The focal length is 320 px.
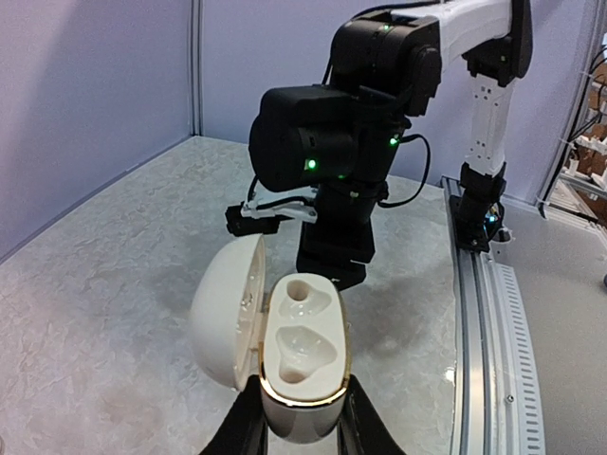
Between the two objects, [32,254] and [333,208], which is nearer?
[333,208]

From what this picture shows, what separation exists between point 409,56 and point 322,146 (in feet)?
0.294

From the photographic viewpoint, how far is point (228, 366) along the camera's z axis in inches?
2.81

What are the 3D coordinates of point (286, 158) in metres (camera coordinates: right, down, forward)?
(-0.009, -0.040, 0.199)

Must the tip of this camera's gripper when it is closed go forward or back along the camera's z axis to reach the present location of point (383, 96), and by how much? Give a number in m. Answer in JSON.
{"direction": "forward", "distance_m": 0.118}

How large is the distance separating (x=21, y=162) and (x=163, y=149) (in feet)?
1.415

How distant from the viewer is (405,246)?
1.749ft

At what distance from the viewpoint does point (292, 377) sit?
2.86 inches

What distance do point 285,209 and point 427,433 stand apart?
0.275 m

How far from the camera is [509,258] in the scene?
527 mm

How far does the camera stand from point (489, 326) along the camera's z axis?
0.391 meters

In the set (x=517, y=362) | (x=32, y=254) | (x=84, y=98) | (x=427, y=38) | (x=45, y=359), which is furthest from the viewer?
(x=84, y=98)

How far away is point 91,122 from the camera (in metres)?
0.566

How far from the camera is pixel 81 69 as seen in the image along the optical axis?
1.612 ft

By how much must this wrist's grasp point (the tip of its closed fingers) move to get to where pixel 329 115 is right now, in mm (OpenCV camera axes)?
(19, -124, 111)

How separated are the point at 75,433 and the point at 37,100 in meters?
0.537

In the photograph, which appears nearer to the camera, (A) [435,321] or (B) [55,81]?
(A) [435,321]

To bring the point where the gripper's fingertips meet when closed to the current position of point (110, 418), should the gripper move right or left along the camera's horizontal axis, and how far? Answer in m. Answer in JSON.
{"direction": "left", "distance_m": 0.194}

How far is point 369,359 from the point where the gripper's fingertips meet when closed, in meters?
0.286

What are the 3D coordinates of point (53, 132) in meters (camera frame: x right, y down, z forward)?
(-0.473, -0.175, 0.477)

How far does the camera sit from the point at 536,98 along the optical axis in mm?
597

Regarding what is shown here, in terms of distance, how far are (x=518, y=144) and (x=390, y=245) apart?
0.482 m

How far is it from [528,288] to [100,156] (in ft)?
2.948

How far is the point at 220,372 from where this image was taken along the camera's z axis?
73 millimetres

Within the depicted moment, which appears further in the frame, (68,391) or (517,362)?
(517,362)

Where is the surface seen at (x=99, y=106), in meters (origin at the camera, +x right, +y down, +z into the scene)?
(-0.433, -0.251, 0.570)

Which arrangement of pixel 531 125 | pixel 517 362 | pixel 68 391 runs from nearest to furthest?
pixel 68 391
pixel 517 362
pixel 531 125
